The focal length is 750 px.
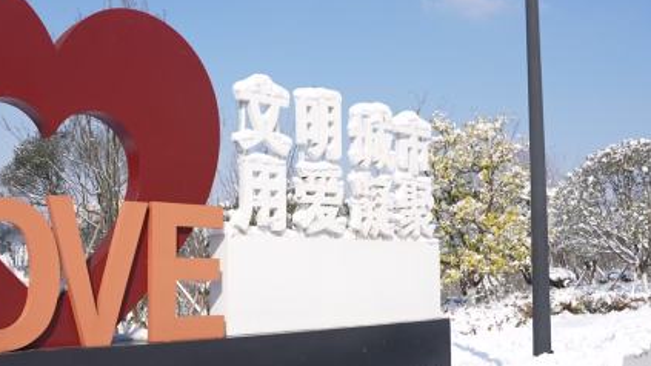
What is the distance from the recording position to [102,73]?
5971mm

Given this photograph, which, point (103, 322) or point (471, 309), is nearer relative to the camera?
point (103, 322)

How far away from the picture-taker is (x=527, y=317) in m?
20.7

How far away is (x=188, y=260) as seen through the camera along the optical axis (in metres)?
6.26

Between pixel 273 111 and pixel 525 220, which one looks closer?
pixel 273 111

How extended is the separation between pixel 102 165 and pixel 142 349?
8.87m

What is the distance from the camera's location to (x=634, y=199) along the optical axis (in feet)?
97.2

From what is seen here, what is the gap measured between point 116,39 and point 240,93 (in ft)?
4.38

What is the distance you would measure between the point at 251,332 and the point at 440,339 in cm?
305

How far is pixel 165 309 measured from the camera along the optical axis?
5988mm

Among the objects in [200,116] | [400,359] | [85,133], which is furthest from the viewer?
[85,133]

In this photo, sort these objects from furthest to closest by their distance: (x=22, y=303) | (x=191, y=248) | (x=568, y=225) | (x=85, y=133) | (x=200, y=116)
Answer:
(x=568, y=225) → (x=191, y=248) → (x=85, y=133) → (x=200, y=116) → (x=22, y=303)

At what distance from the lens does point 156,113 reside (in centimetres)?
638

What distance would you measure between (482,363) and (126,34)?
27.8ft

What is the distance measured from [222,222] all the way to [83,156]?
8517 millimetres

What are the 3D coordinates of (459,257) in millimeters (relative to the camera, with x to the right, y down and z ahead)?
(4601, 2593, 26513)

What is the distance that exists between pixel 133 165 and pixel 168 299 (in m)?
1.17

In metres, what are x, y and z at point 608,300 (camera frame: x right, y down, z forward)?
(8.94, 3.75, 24.69)

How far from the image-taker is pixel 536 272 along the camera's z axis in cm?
920

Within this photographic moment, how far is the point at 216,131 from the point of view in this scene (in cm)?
691

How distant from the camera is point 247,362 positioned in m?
6.54

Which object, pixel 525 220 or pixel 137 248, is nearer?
pixel 137 248

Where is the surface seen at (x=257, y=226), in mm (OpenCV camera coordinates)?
(-637, 411, 7013)
